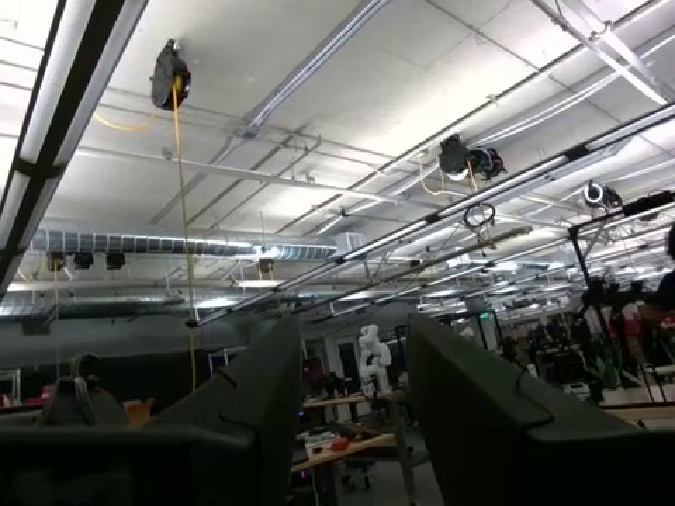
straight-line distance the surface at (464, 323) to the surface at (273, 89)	392 cm
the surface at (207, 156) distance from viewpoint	355 cm
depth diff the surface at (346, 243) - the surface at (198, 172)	190 cm
